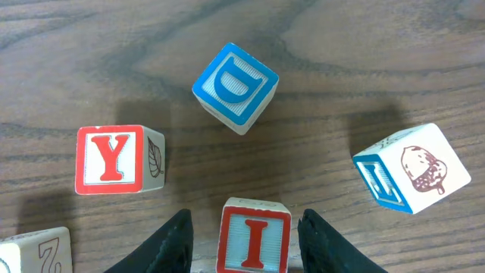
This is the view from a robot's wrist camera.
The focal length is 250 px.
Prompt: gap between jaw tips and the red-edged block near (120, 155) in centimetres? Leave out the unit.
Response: 6.1

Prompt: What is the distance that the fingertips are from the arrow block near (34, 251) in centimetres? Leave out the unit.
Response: 9.6

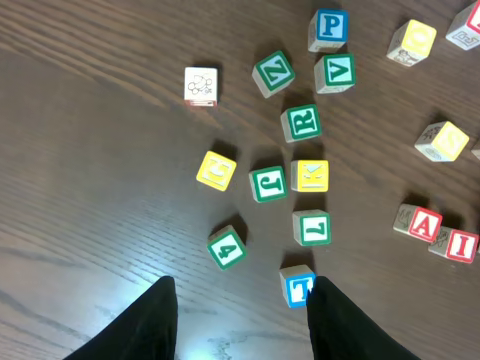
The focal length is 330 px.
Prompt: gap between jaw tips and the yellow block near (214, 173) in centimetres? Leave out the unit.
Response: 21.6

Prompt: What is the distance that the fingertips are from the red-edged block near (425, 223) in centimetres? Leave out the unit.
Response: 29.3

